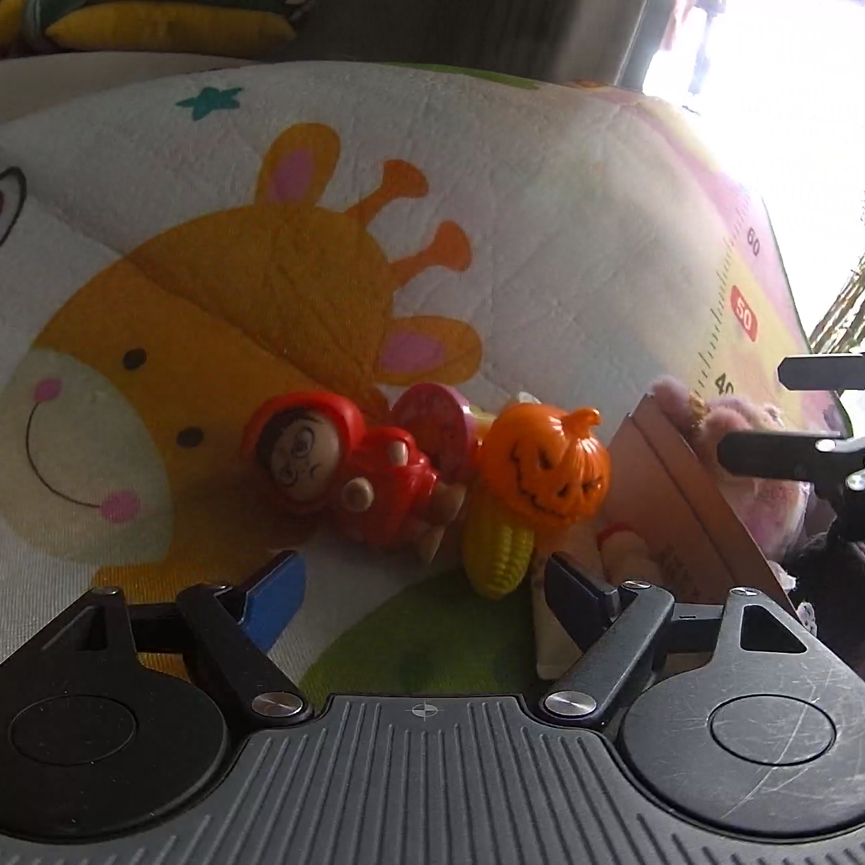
**Question:** If the yellow corn cob is going to bump into the red-hooded doll by moving sideways, it has to move which way in the picture, right or left?
**Answer:** Left

**Question:** Suppose someone rolled the red-hooded doll directly at the yellow corn cob. Would it head toward the left or right of the photo?
**Answer:** Right

